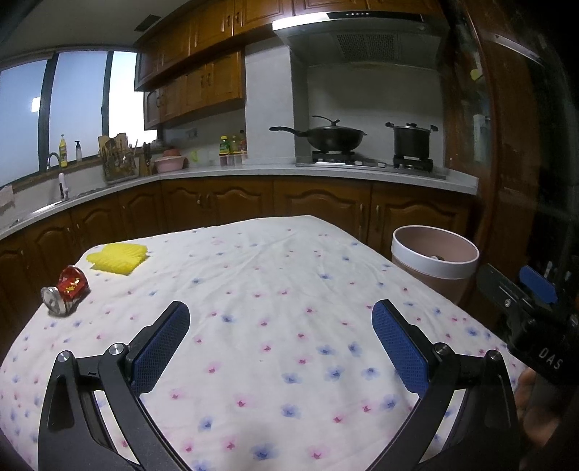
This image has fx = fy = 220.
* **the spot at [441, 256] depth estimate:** 43.8 cm.
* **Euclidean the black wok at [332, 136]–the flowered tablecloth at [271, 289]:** 96.2 cm.
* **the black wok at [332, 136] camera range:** 101.7 cm.
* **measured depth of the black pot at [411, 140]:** 87.0 cm.
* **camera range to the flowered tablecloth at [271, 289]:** 30.5 cm.
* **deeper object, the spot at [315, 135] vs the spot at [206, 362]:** The spot at [315, 135].
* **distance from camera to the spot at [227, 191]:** 115.2 cm.
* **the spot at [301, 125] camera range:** 124.9 cm.
